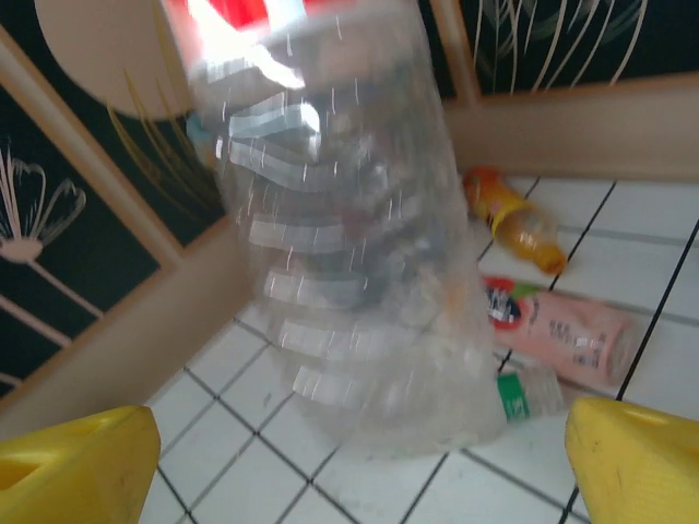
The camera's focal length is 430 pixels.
Q: Rotate the picture 90 degrees anticlockwise: which edge, top or bottom, is the orange bottle @ [520, 226] now closer to?
A: Top
Q: Turning the photo upside down by flipping it top to bottom, on which side would the orange bottle @ [520, 226] appear, left or right?
A: Right
Q: Stretching a string straight from the camera to each, which of the pink-labelled bottle @ [585, 338] or the orange bottle @ [520, 226] needs less string?
A: The pink-labelled bottle
